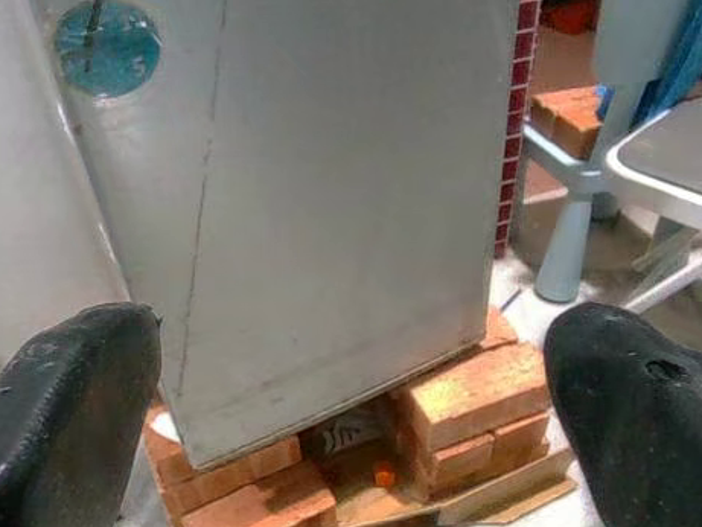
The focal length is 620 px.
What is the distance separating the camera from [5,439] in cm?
5.9

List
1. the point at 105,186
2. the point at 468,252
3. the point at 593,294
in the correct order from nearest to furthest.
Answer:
the point at 105,186 < the point at 468,252 < the point at 593,294

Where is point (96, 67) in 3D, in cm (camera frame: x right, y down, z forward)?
(-19.0, -14.6, 45.8)

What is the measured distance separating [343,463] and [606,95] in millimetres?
750

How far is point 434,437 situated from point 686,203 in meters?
0.452

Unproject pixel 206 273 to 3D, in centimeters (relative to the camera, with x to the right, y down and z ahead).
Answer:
(-14.0, 1.0, 58.9)

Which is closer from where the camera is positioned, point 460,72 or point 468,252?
point 460,72

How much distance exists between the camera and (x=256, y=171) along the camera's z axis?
56.6cm

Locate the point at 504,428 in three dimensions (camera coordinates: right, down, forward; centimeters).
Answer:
(21.5, 23.2, 86.5)

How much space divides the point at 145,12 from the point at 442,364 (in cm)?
60.1

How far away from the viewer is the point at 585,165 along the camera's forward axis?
44.76 inches

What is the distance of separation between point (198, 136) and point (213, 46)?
73 millimetres

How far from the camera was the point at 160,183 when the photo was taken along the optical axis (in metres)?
0.525

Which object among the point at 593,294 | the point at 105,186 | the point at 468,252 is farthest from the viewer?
the point at 593,294

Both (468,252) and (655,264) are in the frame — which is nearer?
(468,252)

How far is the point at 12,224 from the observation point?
37.88 inches

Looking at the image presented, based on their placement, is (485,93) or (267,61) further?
(485,93)

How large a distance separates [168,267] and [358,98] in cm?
23.7

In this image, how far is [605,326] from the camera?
0.096m

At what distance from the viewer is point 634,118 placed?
1082mm

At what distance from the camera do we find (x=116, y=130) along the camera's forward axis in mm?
486

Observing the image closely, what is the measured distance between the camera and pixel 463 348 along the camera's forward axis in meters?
0.873

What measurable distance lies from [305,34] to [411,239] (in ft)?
0.901
